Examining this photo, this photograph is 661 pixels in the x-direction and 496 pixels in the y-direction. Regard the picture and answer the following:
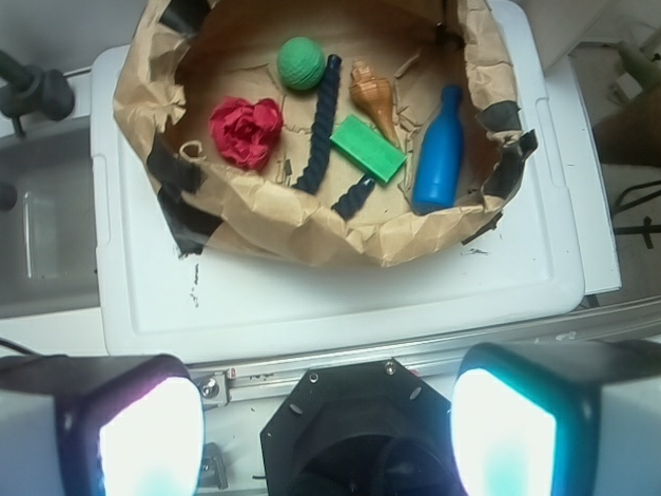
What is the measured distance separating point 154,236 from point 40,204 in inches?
5.42

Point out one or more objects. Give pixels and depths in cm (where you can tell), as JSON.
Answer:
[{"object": "shell", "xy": [373, 93], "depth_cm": 28.6}, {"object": "metal rail", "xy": [419, 364]}, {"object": "white desk", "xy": [344, 289], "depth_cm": 29.7}, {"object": "black octagonal mount", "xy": [360, 416]}, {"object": "crumpled brown paper basin", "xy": [312, 222]}, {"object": "dark blue rope", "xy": [317, 131]}]

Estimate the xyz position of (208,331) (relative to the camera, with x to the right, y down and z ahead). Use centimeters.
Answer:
(-10.4, 7.2, 29.1)

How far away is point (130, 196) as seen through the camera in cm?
30.1

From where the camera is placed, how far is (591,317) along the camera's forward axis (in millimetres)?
305

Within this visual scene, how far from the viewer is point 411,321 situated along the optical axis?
0.972 ft

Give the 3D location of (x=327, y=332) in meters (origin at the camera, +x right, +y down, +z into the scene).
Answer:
(-0.002, 0.072, 0.294)

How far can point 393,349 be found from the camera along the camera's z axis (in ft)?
0.971

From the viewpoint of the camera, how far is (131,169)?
30.4cm

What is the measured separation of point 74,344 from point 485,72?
39.7 centimetres

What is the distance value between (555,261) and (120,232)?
15.24 inches

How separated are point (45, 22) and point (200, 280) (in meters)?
0.273

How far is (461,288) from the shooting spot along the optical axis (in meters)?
0.301

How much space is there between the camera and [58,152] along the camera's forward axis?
0.321 m

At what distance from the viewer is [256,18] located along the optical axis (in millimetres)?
286
